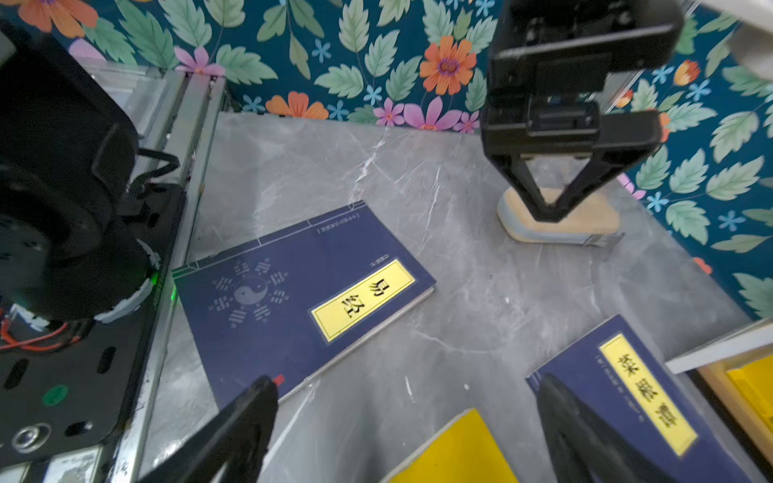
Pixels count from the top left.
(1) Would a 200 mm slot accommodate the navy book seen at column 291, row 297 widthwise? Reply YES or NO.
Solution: YES.
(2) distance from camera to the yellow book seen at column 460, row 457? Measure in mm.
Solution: 185 mm.
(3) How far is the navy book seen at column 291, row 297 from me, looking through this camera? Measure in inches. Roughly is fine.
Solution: 9 in.
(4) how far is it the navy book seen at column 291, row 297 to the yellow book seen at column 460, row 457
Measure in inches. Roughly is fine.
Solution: 7 in.
